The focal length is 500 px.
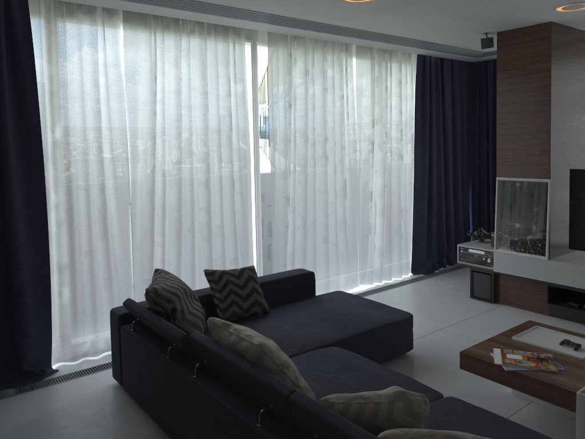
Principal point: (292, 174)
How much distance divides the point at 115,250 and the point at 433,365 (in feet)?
8.09

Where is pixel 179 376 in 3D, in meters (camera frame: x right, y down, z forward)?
(-0.56, 1.00, 2.50)

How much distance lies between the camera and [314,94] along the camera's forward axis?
16.0 feet

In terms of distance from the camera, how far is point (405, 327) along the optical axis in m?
3.61

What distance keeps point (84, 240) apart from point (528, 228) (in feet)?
12.2

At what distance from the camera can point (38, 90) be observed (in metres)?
3.46

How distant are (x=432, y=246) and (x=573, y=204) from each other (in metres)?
1.98

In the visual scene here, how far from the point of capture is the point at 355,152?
5252 mm

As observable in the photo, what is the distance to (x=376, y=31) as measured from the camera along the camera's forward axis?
15.0 feet

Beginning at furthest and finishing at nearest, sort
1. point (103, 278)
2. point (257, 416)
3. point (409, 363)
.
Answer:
point (103, 278)
point (409, 363)
point (257, 416)

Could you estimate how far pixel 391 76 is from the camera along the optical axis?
5548mm

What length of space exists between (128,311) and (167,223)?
1.00m

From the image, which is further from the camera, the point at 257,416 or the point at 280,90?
the point at 280,90

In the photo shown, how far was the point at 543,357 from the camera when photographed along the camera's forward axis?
2.76 m

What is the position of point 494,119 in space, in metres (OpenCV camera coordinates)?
(2.51, -0.68, 6.28)

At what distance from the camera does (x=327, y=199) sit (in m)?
4.99

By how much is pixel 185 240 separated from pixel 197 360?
1.73m

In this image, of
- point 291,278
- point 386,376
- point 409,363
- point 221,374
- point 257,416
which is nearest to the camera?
point 257,416

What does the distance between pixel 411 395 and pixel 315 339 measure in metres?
1.43

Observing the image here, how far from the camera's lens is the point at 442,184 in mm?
6106

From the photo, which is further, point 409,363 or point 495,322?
point 495,322

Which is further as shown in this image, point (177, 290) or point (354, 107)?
point (354, 107)

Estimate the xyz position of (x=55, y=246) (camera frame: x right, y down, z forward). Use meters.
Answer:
(-1.68, 0.51, 3.58)
